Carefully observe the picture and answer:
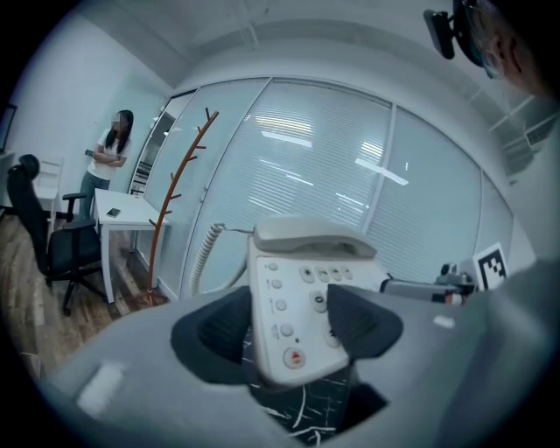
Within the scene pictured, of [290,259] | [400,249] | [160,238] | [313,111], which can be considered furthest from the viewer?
[160,238]

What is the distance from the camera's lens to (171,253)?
102.5 centimetres

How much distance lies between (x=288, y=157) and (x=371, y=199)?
2.035 feet

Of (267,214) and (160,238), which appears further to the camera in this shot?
(160,238)

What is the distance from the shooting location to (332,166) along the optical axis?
0.801 meters

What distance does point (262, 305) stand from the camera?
0.087 m

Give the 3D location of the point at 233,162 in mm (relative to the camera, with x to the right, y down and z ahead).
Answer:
(-385, -469, 938)

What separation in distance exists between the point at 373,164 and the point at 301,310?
0.994 metres

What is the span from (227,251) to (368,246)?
940mm

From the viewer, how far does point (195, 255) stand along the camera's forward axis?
96.8 centimetres

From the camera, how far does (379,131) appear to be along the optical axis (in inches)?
28.92

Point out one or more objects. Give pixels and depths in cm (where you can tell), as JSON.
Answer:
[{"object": "standing person", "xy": [108, 154]}, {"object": "white table", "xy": [122, 210]}, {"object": "coat stand", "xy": [171, 190], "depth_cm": 76.6}]

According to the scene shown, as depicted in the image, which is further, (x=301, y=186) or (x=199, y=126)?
(x=199, y=126)

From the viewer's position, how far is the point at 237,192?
917 millimetres

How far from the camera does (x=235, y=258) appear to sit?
89.1cm

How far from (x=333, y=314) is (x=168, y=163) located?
6.190 feet

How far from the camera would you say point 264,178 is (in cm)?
88.3

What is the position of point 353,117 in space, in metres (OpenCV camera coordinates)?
(0.538, -0.797, 0.774)
